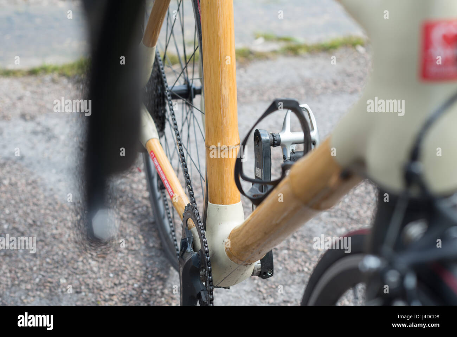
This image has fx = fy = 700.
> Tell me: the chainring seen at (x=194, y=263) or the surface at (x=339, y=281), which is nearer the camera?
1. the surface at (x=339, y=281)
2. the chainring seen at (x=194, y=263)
1
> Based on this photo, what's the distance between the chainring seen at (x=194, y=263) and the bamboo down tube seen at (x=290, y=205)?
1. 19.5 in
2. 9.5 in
2
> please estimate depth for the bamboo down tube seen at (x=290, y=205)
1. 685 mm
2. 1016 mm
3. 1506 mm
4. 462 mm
1
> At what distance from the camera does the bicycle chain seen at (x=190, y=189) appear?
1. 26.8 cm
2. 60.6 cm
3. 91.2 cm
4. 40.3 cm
3
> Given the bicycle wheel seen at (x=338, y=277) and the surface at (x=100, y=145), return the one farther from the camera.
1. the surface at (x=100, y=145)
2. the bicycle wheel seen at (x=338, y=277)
1
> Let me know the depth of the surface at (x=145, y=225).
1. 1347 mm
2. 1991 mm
1
